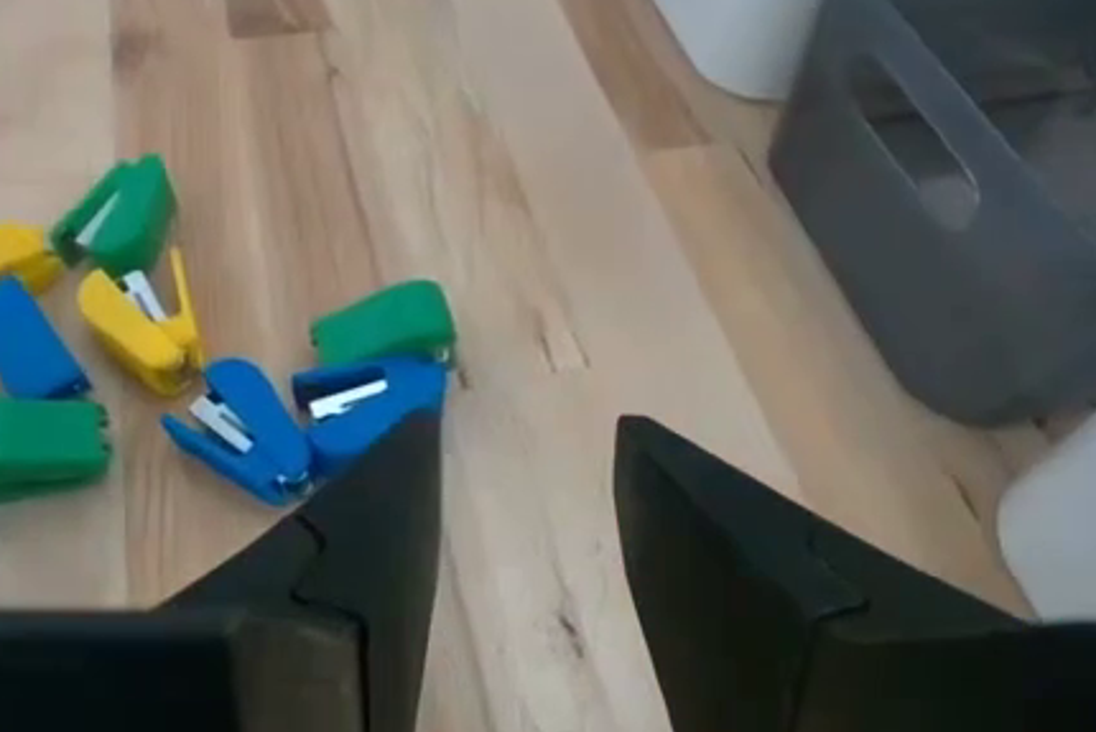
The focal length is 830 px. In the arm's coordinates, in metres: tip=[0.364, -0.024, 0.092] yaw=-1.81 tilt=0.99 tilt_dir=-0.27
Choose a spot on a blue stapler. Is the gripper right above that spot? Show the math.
Blue stapler: pixel (251, 442)
Spot straight below the gripper: (472, 647)
Gap right in the image ≈ -0.056 m
Gap up in the image ≈ 0.043 m
Image right, in the arm's axes = (cos(yaw), sin(yaw)) = (cos(-1.81), sin(-1.81)) = (-0.237, -0.972)
Image up, in the arm's axes = (-sin(yaw), cos(yaw)) = (0.972, -0.237)
Move = gap right * image right + gap up * image up = -0.056 * (-0.237, -0.972) + 0.043 * (0.972, -0.237) = (0.055, 0.044) m
Goal = tip + move = (0.364, -0.024) + (0.055, 0.044) = (0.419, 0.020) m
Distance to move = sqrt(0.055^2 + 0.044^2) = 0.070 m
Lined up (within 0.02 m)? 0.070 >= 0.02, so no
